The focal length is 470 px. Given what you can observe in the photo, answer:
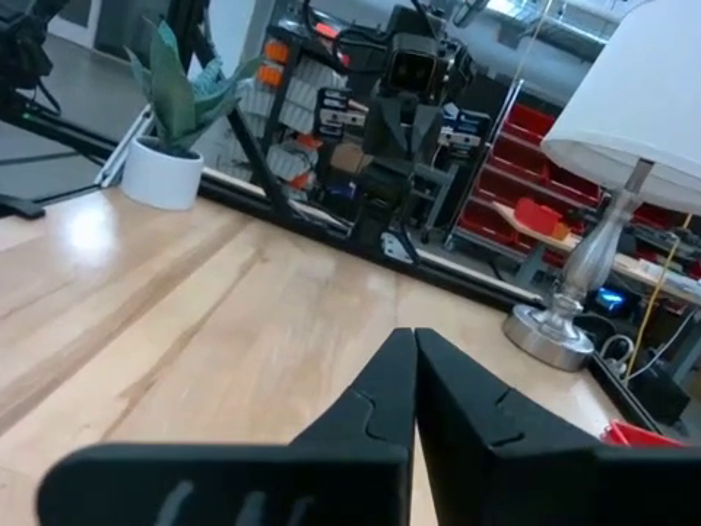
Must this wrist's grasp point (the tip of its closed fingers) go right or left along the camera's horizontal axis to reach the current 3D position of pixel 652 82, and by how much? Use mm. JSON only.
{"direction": "right", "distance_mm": 318}

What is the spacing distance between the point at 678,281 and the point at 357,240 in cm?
244.7

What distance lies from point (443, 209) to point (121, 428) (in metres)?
4.214

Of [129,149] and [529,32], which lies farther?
[529,32]

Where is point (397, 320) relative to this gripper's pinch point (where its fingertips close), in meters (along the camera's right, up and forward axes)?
(0.046, -0.052, 0.480)

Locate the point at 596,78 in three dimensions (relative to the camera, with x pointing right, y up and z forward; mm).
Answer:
(299, 224, 566)

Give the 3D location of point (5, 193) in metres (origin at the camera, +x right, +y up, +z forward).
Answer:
(-0.367, 0.074, 0.511)

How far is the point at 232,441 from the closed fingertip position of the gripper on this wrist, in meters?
0.260

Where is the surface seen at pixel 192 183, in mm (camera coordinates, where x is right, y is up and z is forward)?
(-217, 109, 659)

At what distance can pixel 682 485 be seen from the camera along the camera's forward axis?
35mm

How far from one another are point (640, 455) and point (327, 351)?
0.438 meters

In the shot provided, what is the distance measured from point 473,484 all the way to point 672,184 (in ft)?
2.179

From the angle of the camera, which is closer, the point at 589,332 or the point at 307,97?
the point at 589,332

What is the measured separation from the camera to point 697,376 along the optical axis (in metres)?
3.248

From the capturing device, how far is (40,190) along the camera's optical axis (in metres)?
0.557

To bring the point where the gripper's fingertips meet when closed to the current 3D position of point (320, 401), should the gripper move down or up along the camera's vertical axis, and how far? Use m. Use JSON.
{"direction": "down", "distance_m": 0.093}

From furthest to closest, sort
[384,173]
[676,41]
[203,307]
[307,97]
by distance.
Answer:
1. [307,97]
2. [384,173]
3. [676,41]
4. [203,307]

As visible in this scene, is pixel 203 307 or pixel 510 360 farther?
pixel 510 360

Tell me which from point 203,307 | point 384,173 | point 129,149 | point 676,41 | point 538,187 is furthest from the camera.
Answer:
point 538,187

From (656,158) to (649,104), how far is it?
0.063 meters

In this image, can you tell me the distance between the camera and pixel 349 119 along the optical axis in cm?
49.8

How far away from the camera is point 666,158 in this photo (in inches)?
19.21

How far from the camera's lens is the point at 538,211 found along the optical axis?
8.490ft

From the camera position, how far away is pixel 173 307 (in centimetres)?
43.5

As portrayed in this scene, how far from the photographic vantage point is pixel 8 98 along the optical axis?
72.9cm

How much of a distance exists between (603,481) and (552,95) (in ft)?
15.933

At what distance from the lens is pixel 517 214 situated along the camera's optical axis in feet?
8.765
